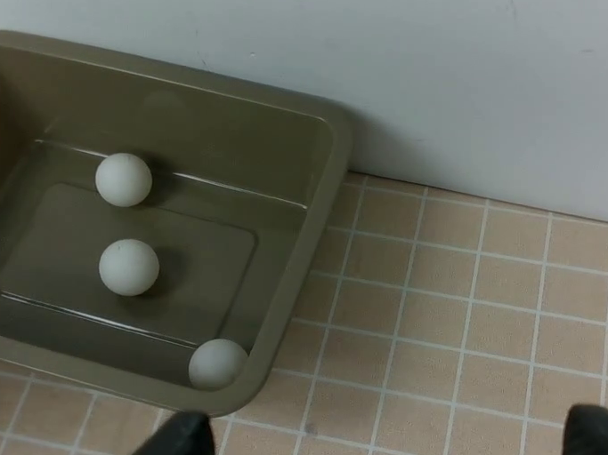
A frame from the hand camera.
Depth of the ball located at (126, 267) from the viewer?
~555 millimeters.
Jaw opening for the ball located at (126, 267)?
~40 millimeters.
